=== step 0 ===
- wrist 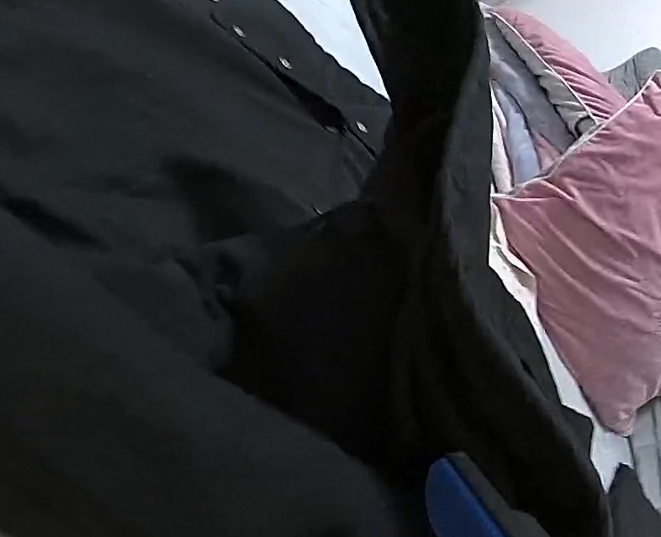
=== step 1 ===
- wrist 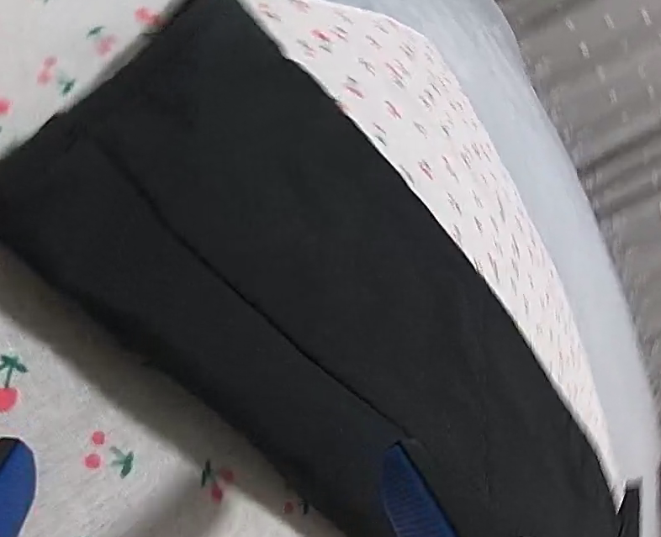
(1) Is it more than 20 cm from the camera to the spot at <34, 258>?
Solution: no
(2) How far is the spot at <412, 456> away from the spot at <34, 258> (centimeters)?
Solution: 9.9
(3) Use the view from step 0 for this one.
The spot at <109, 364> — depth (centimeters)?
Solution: 11.4
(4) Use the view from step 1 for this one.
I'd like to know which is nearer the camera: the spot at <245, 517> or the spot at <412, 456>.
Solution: spot at <412, 456>
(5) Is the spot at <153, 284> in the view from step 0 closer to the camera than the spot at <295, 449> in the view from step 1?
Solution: no
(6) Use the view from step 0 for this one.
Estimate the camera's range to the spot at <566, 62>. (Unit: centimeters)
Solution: 92.6
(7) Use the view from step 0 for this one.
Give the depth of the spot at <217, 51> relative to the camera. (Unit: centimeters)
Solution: 33.3
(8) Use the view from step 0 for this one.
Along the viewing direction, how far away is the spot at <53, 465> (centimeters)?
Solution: 10.8
